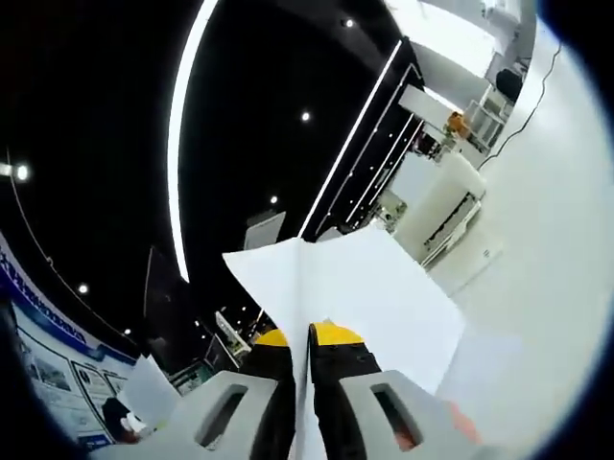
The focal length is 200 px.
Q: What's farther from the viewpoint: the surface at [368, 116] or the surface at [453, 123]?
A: surface at [368, 116]
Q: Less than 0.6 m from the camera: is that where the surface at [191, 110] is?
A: No.
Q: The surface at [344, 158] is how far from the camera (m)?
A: 4.66
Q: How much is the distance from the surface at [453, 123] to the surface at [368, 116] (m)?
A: 2.56
